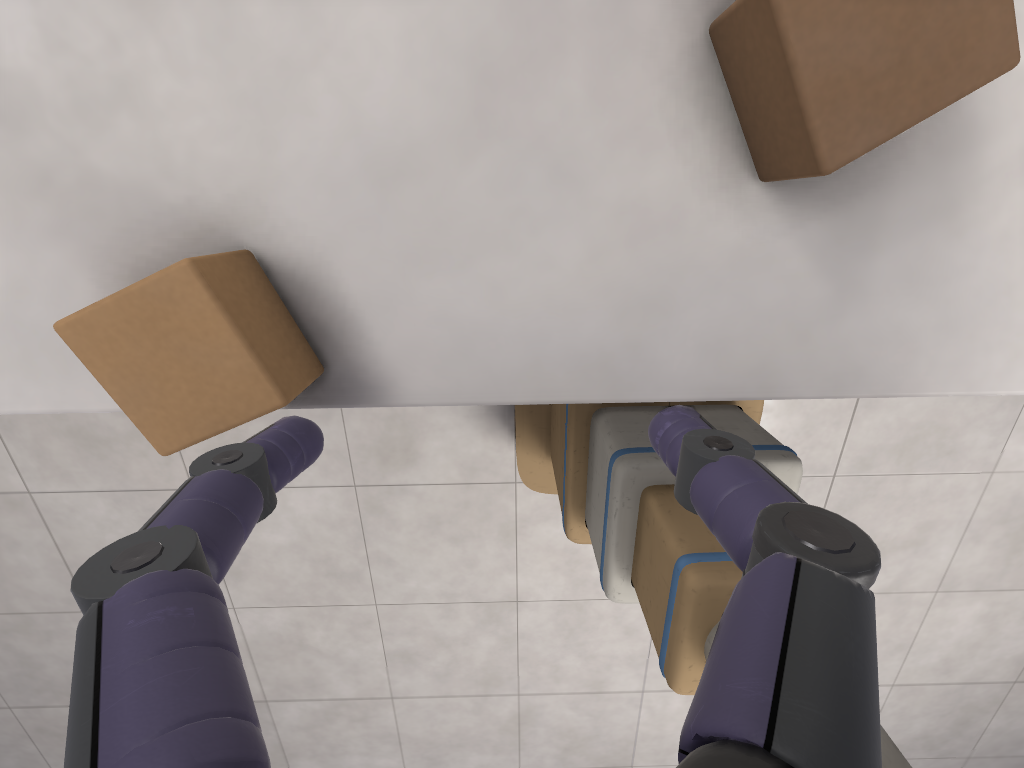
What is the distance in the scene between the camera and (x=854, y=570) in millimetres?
72

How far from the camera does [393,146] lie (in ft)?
0.827

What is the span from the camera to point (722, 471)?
0.331 ft

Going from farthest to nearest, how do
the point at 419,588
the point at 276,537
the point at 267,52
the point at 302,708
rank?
1. the point at 302,708
2. the point at 419,588
3. the point at 276,537
4. the point at 267,52

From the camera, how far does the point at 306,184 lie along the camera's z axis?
0.849 ft

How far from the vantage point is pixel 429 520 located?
4.582 ft

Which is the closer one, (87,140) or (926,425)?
(87,140)

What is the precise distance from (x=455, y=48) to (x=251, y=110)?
0.120m

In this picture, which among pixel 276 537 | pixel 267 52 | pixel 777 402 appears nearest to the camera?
pixel 267 52

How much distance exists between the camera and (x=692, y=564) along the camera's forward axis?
1.482ft

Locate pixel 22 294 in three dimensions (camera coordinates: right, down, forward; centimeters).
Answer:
(-31.7, -5.8, 28.0)

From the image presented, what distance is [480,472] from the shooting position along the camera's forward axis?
1.332m

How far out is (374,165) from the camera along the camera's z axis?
256 millimetres

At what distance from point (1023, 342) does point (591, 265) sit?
1.023 ft

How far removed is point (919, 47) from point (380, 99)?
25.8 cm

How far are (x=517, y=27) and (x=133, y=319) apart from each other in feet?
0.839

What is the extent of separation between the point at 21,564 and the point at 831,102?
7.494ft

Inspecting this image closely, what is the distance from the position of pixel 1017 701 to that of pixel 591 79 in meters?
2.957

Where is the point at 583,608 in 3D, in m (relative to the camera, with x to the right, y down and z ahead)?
(0.256, 0.805, 1.552)

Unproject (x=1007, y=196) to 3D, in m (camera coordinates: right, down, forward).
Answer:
(0.306, -0.116, 0.267)

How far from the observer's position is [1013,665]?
5.585ft

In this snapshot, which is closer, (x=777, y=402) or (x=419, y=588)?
(x=777, y=402)

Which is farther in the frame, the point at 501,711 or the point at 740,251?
the point at 501,711
